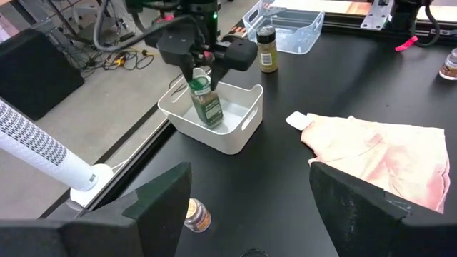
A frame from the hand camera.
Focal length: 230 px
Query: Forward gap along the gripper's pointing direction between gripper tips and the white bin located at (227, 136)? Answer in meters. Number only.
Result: 0.284
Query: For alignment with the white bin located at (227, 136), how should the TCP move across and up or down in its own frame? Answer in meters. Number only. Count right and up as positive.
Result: [-0.017, -0.094]
